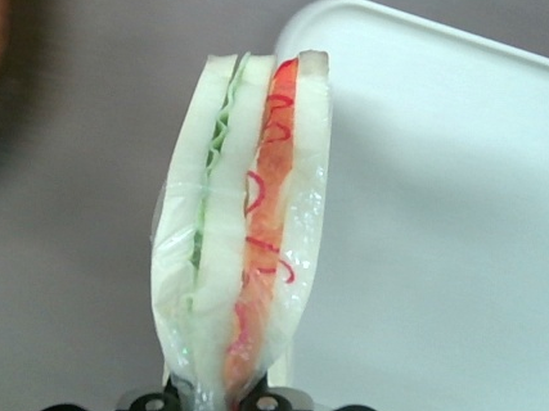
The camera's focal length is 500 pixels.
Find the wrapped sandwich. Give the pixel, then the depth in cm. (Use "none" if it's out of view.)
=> (241, 238), 14 centimeters
